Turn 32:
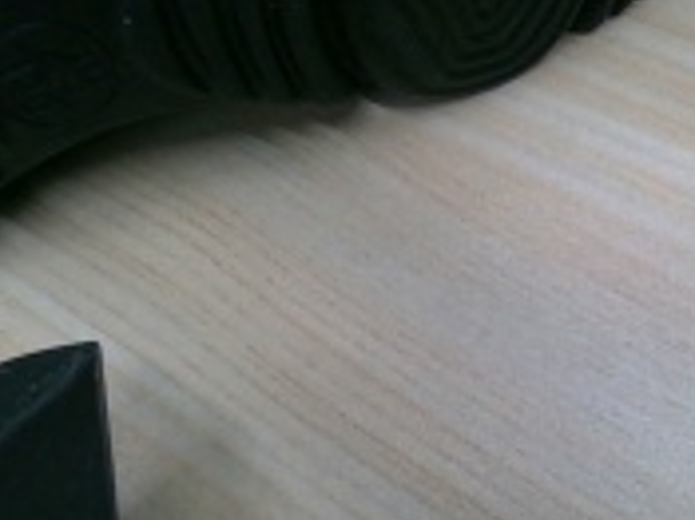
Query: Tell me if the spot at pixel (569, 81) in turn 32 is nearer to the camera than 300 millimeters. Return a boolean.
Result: True
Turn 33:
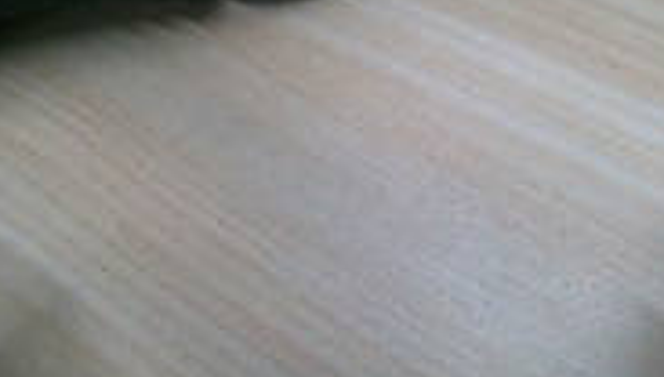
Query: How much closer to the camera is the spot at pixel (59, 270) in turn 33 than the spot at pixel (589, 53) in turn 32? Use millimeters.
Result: 25
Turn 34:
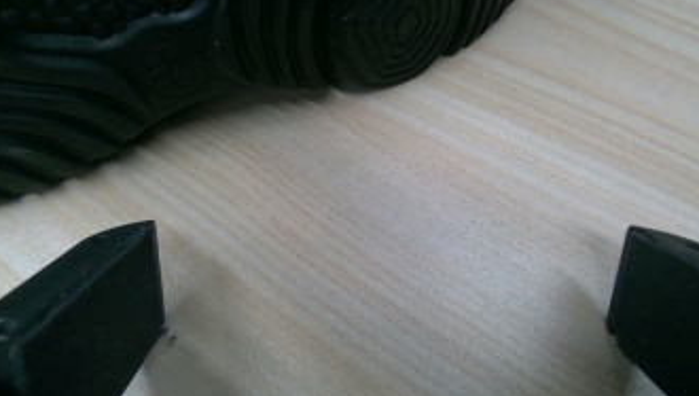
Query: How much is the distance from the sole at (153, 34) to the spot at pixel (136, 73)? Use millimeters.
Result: 9
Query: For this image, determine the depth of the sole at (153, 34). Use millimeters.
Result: 86
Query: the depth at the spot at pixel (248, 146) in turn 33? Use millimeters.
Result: 111
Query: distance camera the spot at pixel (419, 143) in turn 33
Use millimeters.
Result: 114
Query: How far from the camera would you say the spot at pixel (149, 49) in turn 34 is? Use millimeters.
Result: 87
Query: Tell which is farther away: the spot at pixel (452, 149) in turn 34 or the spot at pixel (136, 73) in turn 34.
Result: spot at pixel (452, 149) in turn 34
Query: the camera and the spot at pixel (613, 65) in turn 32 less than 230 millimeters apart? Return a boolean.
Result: True
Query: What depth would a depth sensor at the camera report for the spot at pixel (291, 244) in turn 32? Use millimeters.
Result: 116
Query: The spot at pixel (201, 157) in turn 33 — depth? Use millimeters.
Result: 110
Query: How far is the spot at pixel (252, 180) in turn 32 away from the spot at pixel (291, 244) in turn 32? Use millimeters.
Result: 12
